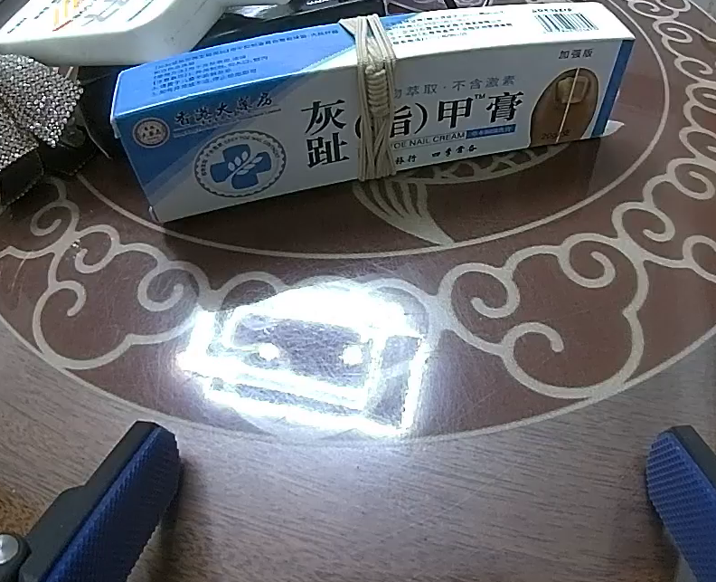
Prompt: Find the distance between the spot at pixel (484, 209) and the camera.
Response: 16.5 cm

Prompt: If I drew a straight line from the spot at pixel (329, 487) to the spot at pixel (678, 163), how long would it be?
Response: 15.7 cm

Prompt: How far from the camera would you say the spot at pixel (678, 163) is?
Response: 16.9 cm

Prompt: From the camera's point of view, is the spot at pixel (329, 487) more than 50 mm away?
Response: yes

